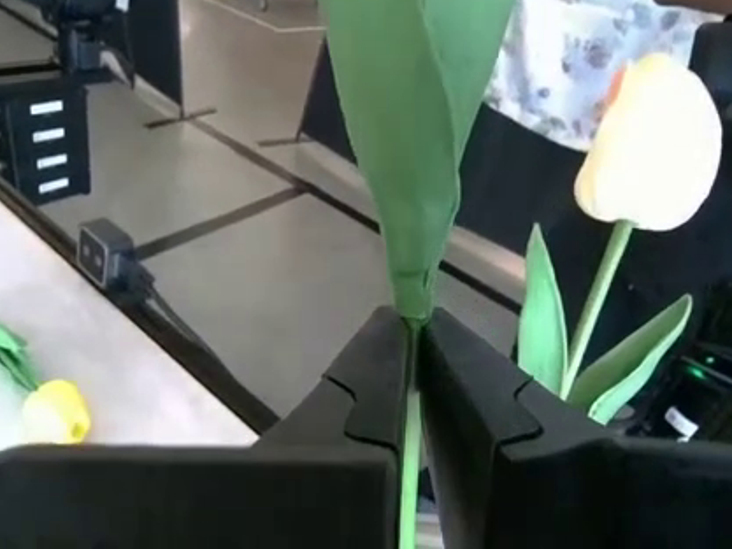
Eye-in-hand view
Can you tell how far the pale cream-yellow artificial tulip at (648, 171) is from the camera, in mm? Answer in a sentence.
Answer:
It's roughly 152 mm from the lens.
Depth of the broad green leaf at (610, 383) from the viewer, in mm? Tell me briefly.
Answer:
Estimated at 181 mm.
Does the width of the pale cream-yellow artificial tulip at (648, 171) exceed 71 mm?
Answer:
Nope
